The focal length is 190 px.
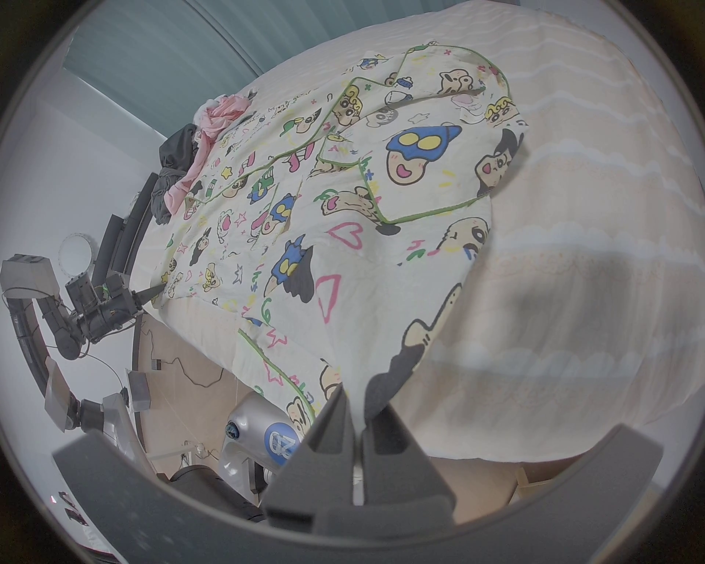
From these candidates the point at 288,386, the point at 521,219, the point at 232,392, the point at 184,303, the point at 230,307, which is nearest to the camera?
the point at 521,219

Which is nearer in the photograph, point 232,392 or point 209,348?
point 209,348

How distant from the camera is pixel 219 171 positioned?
0.301 metres

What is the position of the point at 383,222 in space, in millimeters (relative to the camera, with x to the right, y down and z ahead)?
(22, -42, 128)

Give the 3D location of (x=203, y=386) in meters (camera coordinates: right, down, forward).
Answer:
(-0.871, 0.609, 0.856)

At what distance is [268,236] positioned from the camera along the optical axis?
0.179m

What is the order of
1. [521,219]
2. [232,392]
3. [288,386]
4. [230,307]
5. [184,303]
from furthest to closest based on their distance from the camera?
[232,392], [184,303], [230,307], [288,386], [521,219]

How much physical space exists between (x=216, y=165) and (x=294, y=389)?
0.517 metres

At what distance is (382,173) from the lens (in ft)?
0.414

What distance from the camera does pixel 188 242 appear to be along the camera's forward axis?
0.932 ft

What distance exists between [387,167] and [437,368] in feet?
0.454

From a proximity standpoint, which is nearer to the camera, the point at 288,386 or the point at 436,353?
the point at 436,353

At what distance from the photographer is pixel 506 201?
10.2cm

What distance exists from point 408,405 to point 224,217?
0.313 meters

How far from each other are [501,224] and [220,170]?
0.452m

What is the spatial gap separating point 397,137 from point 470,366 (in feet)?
0.523

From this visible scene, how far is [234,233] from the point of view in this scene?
21.6cm

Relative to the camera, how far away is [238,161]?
0.264 metres

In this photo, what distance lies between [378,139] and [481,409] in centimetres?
23.9

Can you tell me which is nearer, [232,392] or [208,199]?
[208,199]

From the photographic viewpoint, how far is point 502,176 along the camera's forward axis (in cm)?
10.1

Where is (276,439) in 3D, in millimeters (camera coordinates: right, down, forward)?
(-159, 329, 312)

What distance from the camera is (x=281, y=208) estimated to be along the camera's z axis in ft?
0.606
